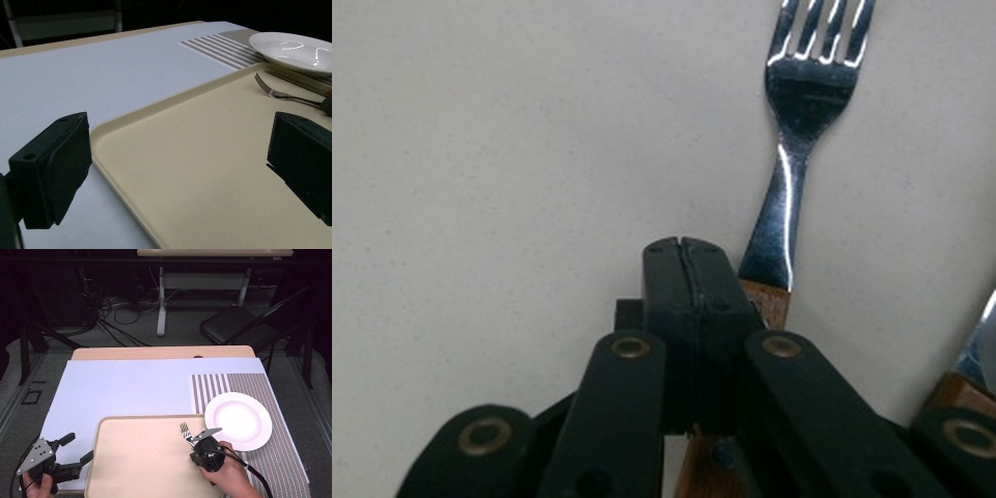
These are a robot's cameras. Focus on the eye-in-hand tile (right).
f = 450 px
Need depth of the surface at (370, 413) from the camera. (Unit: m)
approx. 0.110 meters
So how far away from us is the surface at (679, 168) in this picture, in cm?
approx. 12.0 centimeters
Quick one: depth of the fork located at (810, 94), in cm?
approx. 12.2 centimeters
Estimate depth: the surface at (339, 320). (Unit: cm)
approx. 11.5 centimeters
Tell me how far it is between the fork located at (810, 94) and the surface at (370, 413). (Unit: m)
approx. 0.141 meters
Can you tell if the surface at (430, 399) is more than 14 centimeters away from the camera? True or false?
false
